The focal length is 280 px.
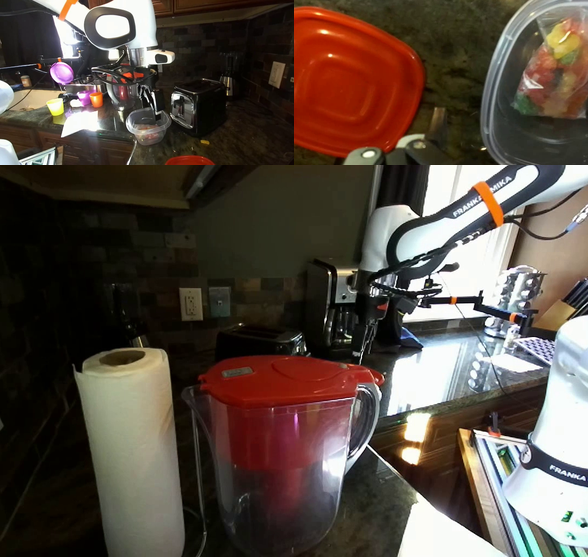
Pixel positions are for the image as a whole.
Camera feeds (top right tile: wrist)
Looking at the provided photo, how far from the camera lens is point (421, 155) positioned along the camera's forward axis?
0.360 ft

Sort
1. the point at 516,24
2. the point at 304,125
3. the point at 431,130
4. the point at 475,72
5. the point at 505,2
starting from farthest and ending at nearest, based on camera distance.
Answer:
1. the point at 304,125
2. the point at 475,72
3. the point at 505,2
4. the point at 516,24
5. the point at 431,130

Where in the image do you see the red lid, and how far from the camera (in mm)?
[339,84], 302 mm

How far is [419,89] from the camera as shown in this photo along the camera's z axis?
299 mm

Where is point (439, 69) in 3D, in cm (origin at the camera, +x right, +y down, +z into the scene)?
(-0.1, -1.3, 30.2)

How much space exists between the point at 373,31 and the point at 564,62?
18.1cm

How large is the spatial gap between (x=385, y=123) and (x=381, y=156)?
0.702 feet

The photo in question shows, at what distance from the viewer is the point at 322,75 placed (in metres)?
0.298

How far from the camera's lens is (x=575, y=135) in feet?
0.965

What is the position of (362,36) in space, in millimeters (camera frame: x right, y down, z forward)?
(-75, -44, 279)

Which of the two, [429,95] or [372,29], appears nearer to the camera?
[372,29]

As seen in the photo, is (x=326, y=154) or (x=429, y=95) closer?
(x=429, y=95)

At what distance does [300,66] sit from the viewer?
0.955 feet

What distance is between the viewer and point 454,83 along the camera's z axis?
0.306m

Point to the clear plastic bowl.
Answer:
(490, 103)

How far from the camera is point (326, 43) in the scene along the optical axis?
0.282 metres

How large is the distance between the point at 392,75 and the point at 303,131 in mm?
120

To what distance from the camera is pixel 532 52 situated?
26.6 cm

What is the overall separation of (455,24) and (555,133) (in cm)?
15.8
